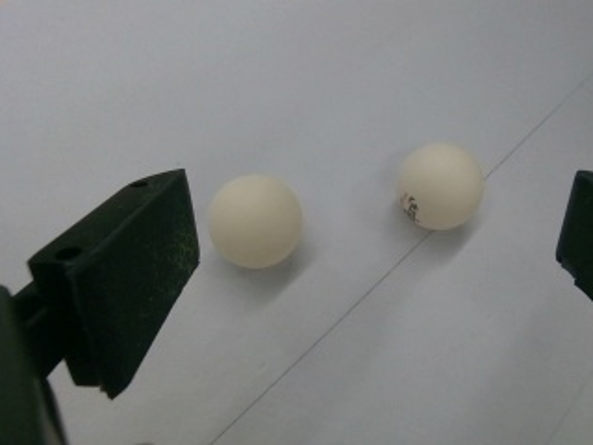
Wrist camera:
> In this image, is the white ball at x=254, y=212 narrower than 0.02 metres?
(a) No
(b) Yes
(a)
